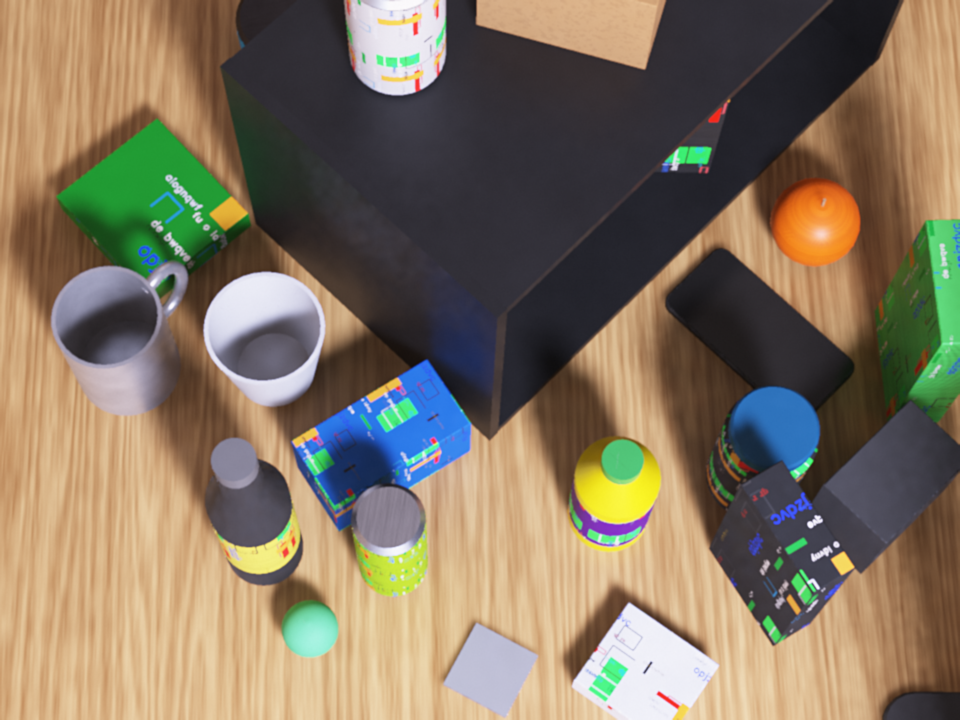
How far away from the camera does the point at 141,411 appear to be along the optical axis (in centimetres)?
153.7

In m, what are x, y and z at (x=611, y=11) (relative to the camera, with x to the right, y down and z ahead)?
(0.087, -0.231, 1.294)

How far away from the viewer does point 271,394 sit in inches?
58.83

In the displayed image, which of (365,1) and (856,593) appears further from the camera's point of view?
(856,593)

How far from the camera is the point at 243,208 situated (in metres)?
1.575

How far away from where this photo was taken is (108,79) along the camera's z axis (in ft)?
5.385

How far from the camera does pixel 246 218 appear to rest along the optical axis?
1.578 m

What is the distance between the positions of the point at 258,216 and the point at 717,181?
1.236 ft

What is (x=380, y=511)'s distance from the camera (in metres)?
1.378

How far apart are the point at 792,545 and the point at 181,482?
0.486m

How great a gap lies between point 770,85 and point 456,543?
1.553ft

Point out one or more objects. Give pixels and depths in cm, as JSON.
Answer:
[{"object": "box", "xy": [923, 323], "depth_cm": 142.5}]

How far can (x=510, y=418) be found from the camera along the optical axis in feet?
5.055

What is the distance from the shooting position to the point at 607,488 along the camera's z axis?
1.403 metres

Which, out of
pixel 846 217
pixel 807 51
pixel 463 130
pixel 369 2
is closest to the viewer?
pixel 369 2

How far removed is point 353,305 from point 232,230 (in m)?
0.120

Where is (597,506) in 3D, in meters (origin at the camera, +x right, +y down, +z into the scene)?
(0.085, 0.106, 1.415)
